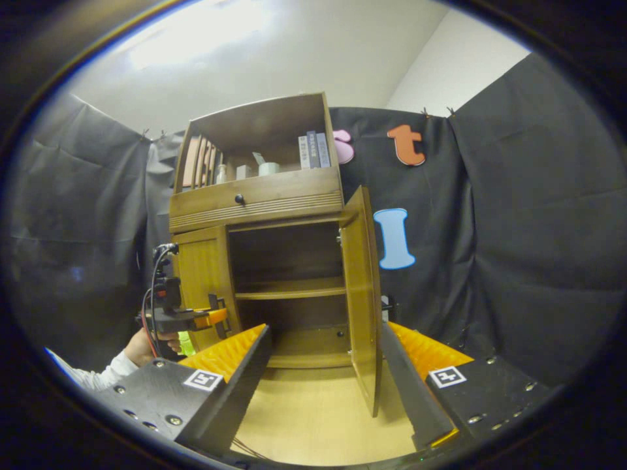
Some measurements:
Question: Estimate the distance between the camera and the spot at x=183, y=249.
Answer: About 549 millimeters

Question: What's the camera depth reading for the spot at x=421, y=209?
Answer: About 858 millimeters

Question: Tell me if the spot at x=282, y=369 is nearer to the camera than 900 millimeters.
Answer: Yes

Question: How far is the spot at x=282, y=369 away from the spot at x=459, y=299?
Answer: About 872 millimeters

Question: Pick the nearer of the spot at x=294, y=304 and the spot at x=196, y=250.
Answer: The spot at x=196, y=250

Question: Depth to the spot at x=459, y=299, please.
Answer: About 792 millimeters

